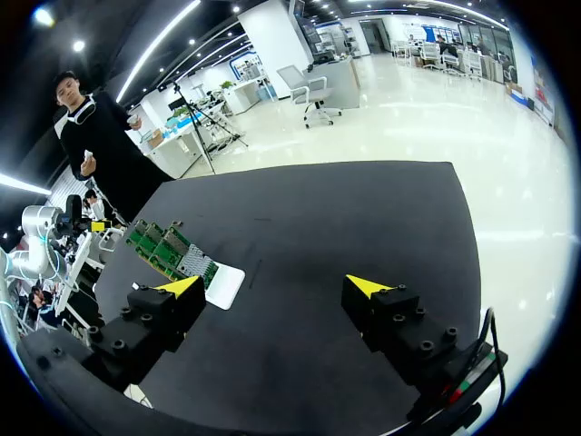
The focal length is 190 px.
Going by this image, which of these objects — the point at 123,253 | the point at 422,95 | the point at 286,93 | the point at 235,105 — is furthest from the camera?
the point at 235,105

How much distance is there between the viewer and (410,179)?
31.5 cm

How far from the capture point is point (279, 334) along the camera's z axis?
23.4cm

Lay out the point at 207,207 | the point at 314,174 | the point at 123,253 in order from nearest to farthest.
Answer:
the point at 314,174, the point at 207,207, the point at 123,253

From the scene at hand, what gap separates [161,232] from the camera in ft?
0.952

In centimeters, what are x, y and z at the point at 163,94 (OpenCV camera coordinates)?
(-329.9, -336.9, 395.6)

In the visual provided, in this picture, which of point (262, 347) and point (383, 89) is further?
point (383, 89)

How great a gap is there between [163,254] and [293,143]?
7.452 feet

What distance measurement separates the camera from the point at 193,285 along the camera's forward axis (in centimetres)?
9.2

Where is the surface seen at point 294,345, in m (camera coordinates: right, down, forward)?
(0.020, 0.182, 0.215)

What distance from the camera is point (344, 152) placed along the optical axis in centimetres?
179.3

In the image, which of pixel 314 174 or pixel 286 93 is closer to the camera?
pixel 314 174

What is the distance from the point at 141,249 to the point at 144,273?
280mm

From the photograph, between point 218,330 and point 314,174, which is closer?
point 218,330

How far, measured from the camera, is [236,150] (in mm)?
2857

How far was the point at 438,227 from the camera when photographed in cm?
23.2

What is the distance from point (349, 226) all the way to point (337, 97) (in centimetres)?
277.5

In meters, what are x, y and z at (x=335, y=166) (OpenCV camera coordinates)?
(0.129, -0.106, 0.424)

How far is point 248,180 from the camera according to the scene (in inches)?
20.85

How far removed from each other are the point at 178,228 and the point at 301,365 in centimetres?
48.7

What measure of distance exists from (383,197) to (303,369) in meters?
0.311

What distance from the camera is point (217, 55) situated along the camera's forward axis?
13.750 ft

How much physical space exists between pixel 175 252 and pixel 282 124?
3.003 metres
